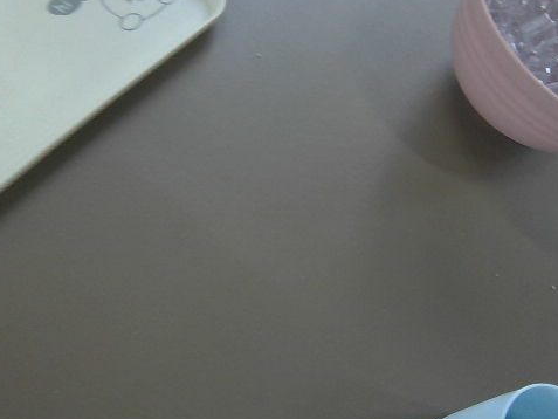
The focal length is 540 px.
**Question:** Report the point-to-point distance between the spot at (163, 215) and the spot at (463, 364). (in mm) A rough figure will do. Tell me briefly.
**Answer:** That's roughly 226 mm.

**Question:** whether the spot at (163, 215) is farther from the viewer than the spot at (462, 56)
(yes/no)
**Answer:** No.

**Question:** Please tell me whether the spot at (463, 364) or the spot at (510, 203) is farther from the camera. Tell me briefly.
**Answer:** My answer is the spot at (510, 203).

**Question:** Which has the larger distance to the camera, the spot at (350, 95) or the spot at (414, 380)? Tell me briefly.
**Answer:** The spot at (350, 95) is deeper.

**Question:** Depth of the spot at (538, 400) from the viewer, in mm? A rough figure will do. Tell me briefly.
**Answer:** 307 mm or so.

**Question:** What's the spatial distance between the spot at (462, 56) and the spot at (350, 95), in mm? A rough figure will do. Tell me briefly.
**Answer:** Estimated: 94 mm.

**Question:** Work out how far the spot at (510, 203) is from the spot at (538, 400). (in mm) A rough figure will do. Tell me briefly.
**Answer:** It's about 191 mm.

